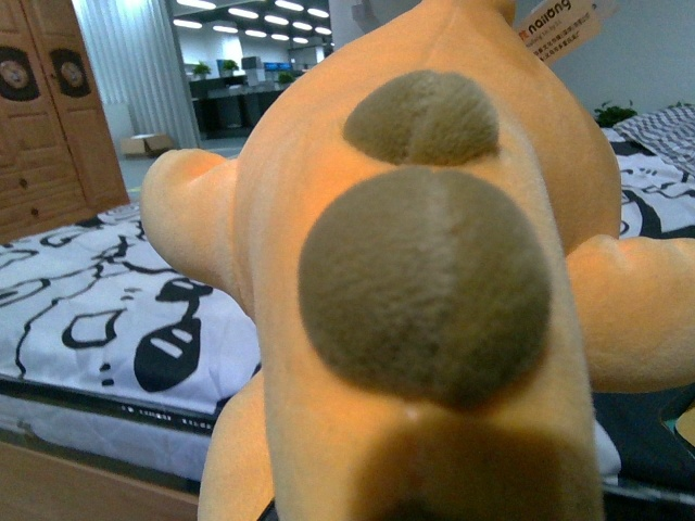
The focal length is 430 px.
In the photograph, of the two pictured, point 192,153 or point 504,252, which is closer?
point 504,252

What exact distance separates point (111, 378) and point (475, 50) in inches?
17.12

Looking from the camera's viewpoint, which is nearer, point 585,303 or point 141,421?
point 585,303

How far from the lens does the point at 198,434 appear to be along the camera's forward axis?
373mm

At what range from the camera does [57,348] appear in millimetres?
450

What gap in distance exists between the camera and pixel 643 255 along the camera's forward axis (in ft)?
0.350

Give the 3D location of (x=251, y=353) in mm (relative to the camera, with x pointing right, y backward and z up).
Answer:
(-88, -394, -80)

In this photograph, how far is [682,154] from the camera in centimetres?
89.3

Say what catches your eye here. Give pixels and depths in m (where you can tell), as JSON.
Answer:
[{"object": "yellow-orange plush toy", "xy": [424, 272], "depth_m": 0.049}, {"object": "wooden wardrobe", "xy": [43, 121]}]

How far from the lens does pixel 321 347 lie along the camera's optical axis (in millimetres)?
54

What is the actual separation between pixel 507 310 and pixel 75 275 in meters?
0.688

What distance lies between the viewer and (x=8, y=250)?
0.714 meters

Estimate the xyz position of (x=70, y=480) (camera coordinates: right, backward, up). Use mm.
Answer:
(-296, -457, -230)

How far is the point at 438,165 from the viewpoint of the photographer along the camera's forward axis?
0.055 metres

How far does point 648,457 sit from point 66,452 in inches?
20.45

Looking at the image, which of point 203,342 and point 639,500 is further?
point 203,342

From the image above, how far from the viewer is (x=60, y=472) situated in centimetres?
45.9

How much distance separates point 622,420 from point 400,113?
1.003ft
